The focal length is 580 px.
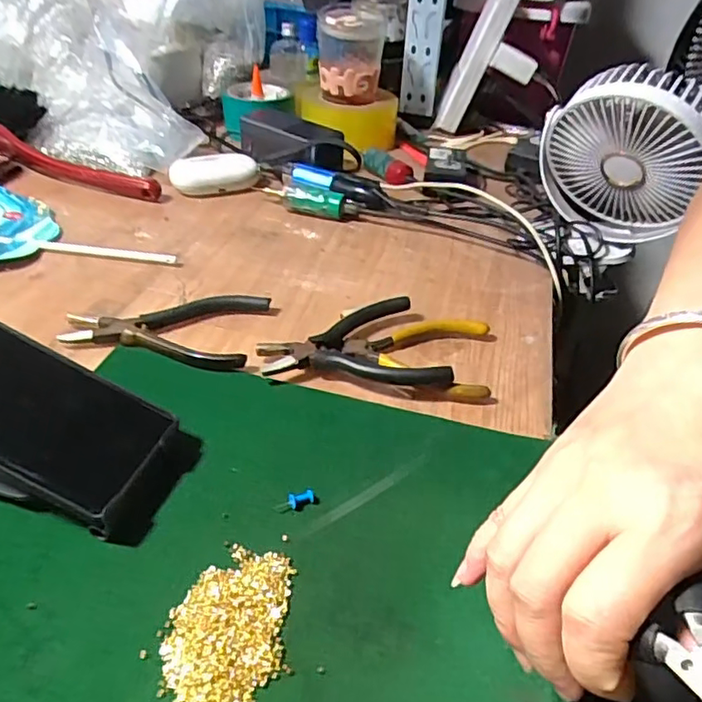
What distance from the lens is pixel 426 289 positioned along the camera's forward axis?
495 mm

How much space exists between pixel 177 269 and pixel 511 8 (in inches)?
21.45

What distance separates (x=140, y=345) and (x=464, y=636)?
28.6 cm

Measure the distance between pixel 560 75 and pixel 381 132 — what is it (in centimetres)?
30.8

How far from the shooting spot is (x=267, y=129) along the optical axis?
66.1 centimetres

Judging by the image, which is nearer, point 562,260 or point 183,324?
point 183,324

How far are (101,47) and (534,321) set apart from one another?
0.525m

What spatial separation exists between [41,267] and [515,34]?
0.640 m

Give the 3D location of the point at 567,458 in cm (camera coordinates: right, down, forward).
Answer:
(7.4, 3.7, 19.7)

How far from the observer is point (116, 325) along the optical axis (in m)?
0.419

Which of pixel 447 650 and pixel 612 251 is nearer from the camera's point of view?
pixel 447 650

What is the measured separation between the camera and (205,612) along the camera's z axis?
265 mm

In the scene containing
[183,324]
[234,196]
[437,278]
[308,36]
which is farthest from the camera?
[308,36]

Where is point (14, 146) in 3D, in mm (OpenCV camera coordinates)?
(-364, -221, 627)

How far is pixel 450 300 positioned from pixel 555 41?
1.820 feet

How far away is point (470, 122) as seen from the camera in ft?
2.653

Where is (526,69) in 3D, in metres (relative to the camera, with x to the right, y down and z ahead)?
(0.225, -0.361, 0.741)

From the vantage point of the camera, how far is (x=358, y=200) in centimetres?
58.6

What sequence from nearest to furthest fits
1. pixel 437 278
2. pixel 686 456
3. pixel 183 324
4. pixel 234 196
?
pixel 686 456, pixel 183 324, pixel 437 278, pixel 234 196

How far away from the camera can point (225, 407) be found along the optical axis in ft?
1.237

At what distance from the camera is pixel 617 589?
16.2 cm

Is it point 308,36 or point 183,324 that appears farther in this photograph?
point 308,36

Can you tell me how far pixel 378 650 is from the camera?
0.862ft
